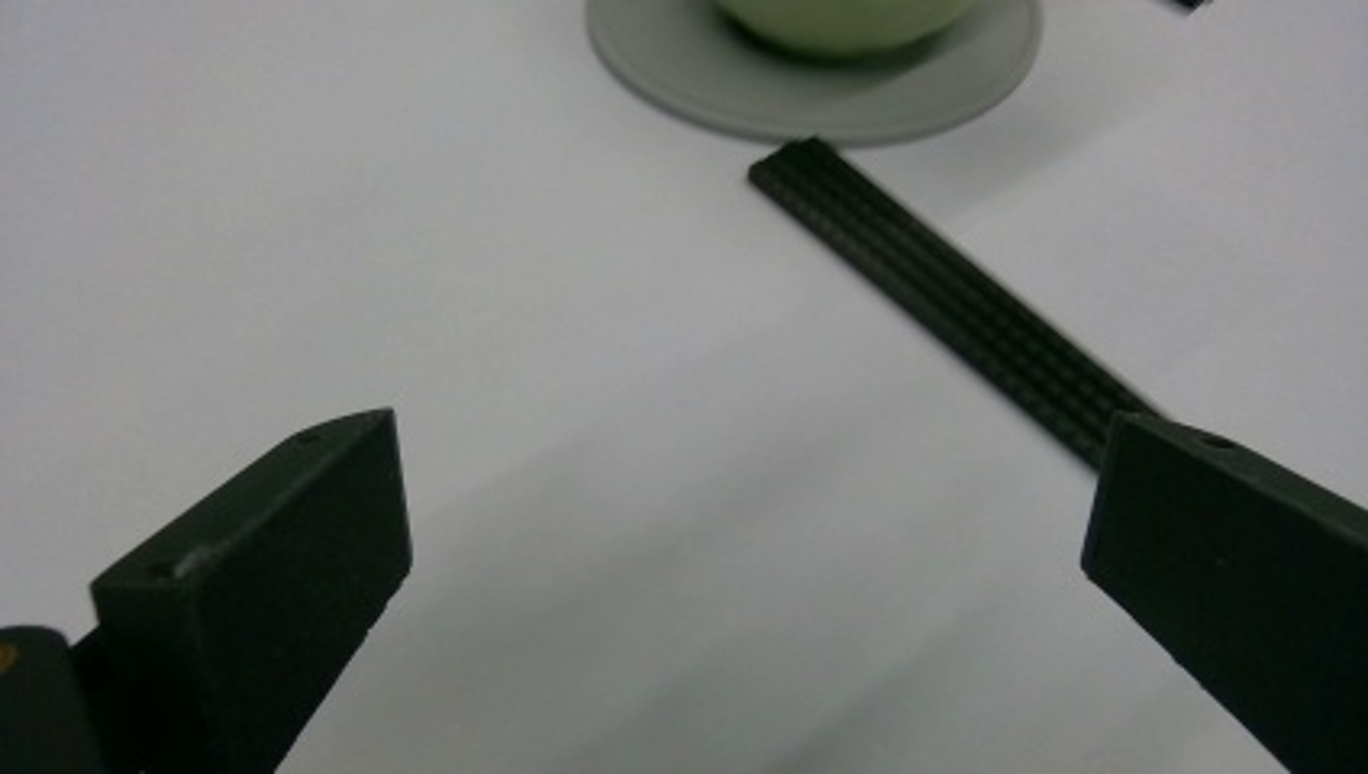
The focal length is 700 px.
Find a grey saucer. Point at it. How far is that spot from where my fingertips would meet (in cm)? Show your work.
Where the fingertips would meet: pixel (743, 434), depth ≈ 11.4 cm
Grey saucer: pixel (766, 95), depth ≈ 21.8 cm
Forward = object depth - fingertip depth = 21.8 - 11.4 = 10.4 cm
Right of the fingertips ≈ 1.6 cm
Down from the fingertips ≈ -9.9 cm
Total distance = √(forward² + right² + down²) = √(10.4² + 1.6² + (-9.9)²) = 14.4 cm
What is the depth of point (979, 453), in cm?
15.7
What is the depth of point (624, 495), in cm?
15.4
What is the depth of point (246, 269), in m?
0.192
